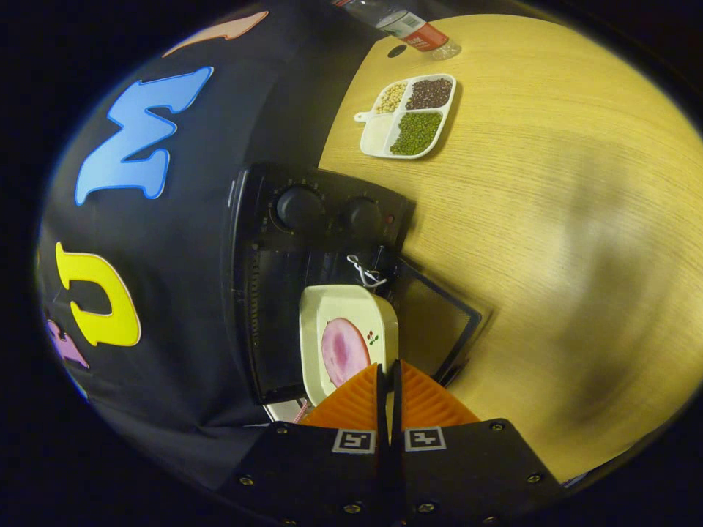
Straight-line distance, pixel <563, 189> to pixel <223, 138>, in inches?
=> Somewhere around 20.6 inches.
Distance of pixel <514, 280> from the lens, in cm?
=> About 17.2 centimeters from the camera.
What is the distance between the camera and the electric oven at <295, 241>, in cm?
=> 20.7 centimeters or so.
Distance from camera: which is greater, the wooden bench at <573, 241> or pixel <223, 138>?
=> Pixel <223, 138> is further.
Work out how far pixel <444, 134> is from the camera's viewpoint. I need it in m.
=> Looks like 0.219 meters.
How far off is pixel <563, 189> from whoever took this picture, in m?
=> Somewhere near 0.124 meters.
